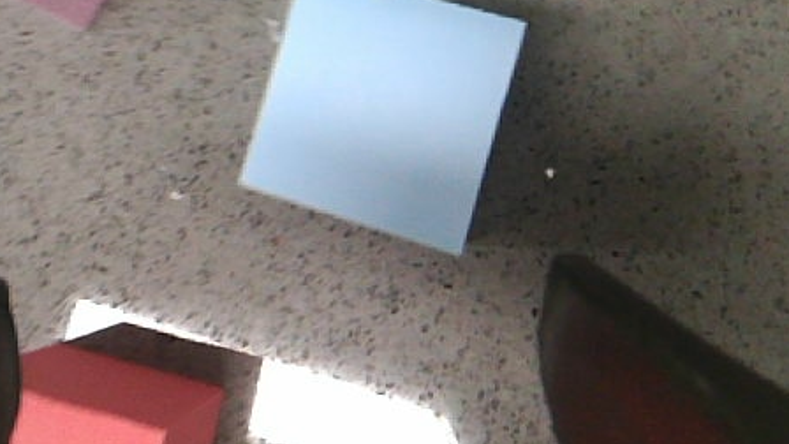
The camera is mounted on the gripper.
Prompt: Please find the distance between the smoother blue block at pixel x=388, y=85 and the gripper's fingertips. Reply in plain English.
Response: Distance from the fingertips to the smoother blue block at pixel x=388, y=85: 11.0 cm.

